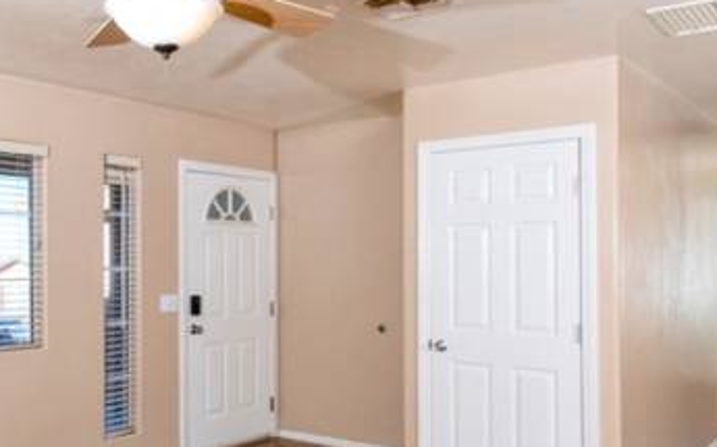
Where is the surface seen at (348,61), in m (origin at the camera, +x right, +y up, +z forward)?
(-0.08, 0.83, 3.87)

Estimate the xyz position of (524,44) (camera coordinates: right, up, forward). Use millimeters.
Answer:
(722, 829, 3714)

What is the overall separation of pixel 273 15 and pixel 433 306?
251 centimetres

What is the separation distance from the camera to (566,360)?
4.13 meters

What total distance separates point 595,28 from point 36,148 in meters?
2.87

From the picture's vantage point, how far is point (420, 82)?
4380 mm

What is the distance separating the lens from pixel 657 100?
15.3ft

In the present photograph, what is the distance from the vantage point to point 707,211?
5.72m

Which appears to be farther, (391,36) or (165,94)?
(165,94)

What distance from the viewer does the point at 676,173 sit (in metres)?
4.99

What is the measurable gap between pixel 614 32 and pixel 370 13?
1148mm

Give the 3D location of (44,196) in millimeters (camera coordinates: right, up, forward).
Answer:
(-1834, 163, 3995)

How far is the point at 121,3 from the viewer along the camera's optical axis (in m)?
1.82

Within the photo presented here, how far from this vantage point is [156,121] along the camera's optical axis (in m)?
4.75

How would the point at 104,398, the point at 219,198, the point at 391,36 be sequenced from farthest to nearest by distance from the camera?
the point at 219,198 > the point at 104,398 > the point at 391,36

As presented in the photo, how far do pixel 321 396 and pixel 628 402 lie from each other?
2.22m

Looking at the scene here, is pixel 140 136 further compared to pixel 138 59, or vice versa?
pixel 140 136

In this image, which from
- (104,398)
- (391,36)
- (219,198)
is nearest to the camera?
(391,36)

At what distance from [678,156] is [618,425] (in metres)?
1.84

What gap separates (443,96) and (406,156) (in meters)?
0.40

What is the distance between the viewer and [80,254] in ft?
13.8

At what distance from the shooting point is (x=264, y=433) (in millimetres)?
5615

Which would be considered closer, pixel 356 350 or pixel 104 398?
pixel 104 398
